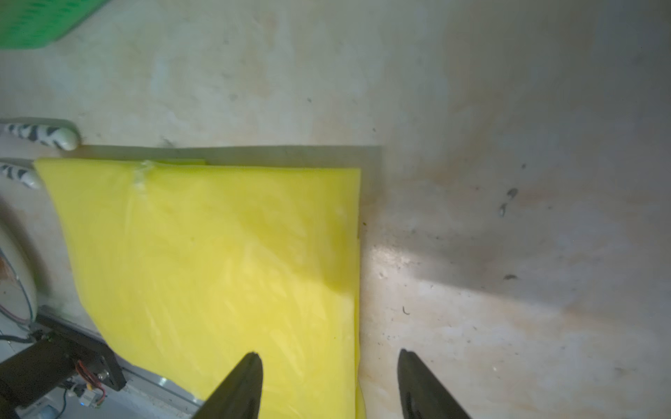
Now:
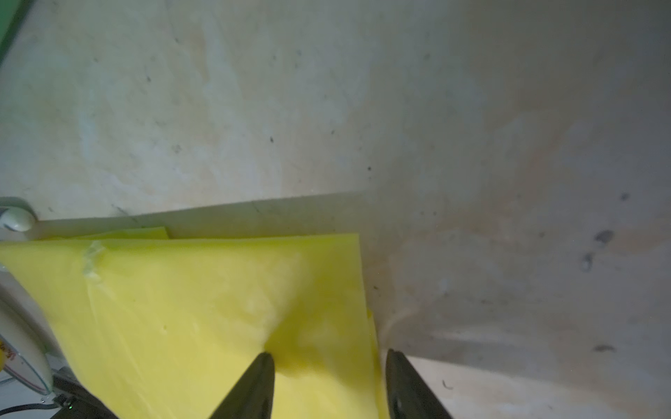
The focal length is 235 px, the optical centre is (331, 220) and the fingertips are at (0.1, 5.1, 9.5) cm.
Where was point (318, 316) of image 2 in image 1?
[320, 231]
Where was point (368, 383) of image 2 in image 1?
[350, 291]
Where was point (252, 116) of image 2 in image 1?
[298, 81]
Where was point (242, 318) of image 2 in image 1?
[262, 231]
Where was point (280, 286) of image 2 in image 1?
[297, 205]
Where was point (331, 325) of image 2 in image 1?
[329, 240]
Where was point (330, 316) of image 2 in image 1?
[329, 232]
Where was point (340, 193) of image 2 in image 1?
[350, 146]
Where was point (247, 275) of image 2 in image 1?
[274, 195]
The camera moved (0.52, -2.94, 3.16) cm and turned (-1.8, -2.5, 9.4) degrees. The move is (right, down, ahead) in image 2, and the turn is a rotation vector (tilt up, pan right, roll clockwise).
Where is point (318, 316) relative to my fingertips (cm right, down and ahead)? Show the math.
Match in image 1: (320, 231)
Lens distortion: small
With the camera's turn undone = (320, 231) rotated by (1.8, 2.5, -9.4) degrees = (332, 224)
Shift in y = 224 - 316 = -92 px
Pixels from centre = 224 - 220 = 4 px
Depth = (focal length * move down - pixels from centre * move ahead) / shift = (235 * (-2.94) - 4 * 3.16) / (-92) = (-690.9 - 12.64) / (-92) = -703.54 / (-92) = 7.6 cm
Right of the camera ≈ -0.4 cm
Down from the camera ≈ 2.9 cm
From the fingertips = (right, down, depth) - fingertips = (-0.4, 2.9, 7.6) - (0.1, 5.1, 9.5) = (-0.5, -2.2, -1.9) cm
Between the fingers? no
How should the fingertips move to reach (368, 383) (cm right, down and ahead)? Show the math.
Match in image 1: (350, 291)
Lens distortion: small
With the camera's turn undone = (350, 291) rotated by (1.8, 2.5, -9.4) degrees = (371, 279)
Shift in y = 279 - 383 = -104 px
Pixels from centre = 279 - 220 = 59 px
Depth = (focal length * move down - pixels from centre * move ahead) / shift = (235 * (-2.94) - 59 * 3.16) / (-104) = (-690.9 - 186.44) / (-104) = -877.34 / (-104) = 8.4 cm
Right of the camera ≈ 1.3 cm
Down from the camera ≈ 5.5 cm
From the fingertips = (right, down, depth) - fingertips = (1.3, 5.5, 8.4) - (0.1, 5.1, 9.5) = (1.2, 0.4, -1.1) cm
Between the fingers? yes
